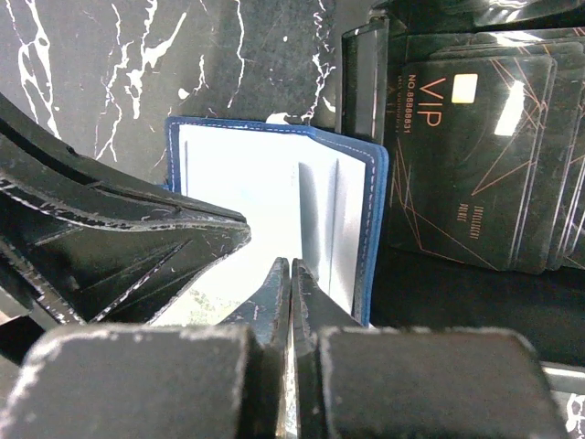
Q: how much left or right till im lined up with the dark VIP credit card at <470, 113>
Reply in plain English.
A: 7.3 centimetres right.
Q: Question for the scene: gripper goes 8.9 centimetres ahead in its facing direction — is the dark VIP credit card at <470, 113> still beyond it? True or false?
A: False
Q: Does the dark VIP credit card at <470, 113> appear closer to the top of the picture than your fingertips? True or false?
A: True.
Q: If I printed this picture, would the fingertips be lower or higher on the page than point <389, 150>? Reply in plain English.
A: In the picture, the fingertips appear lower than point <389, 150>.
